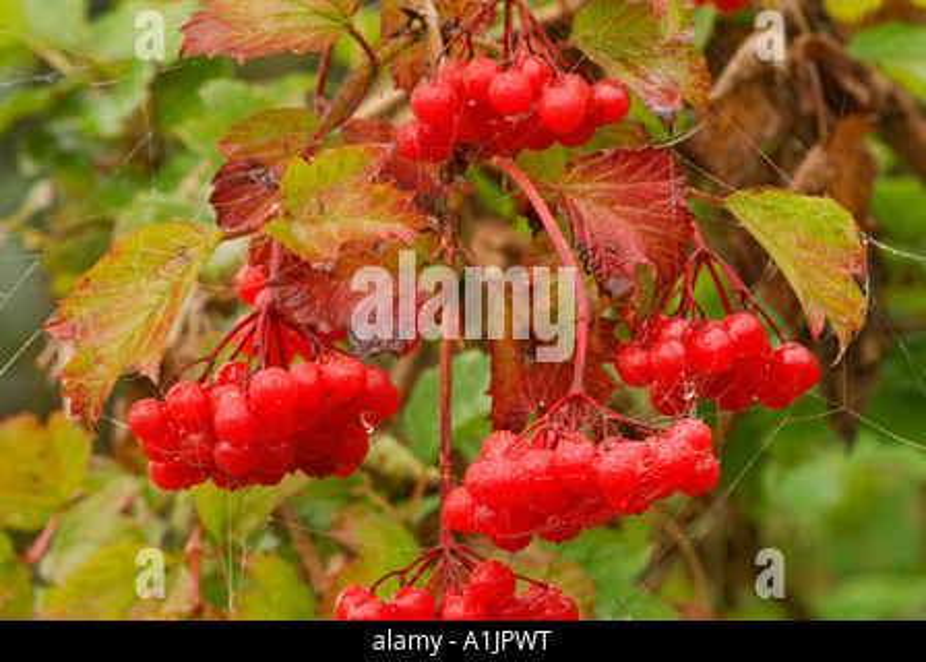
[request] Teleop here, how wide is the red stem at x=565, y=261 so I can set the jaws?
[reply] 0.002 m
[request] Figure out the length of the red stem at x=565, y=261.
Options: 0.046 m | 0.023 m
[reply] 0.046 m
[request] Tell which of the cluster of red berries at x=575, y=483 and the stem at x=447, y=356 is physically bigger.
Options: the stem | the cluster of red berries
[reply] the stem
